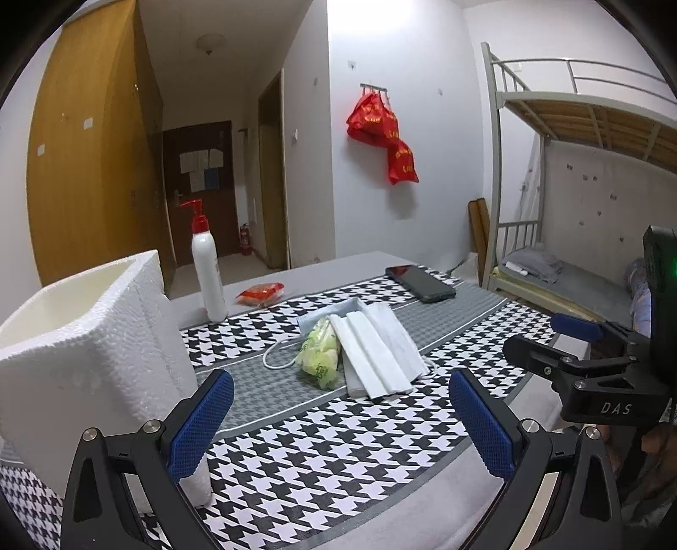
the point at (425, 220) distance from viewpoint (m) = 1.81
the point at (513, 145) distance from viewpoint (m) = 1.65
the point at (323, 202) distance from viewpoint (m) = 1.53
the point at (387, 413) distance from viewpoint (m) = 0.23
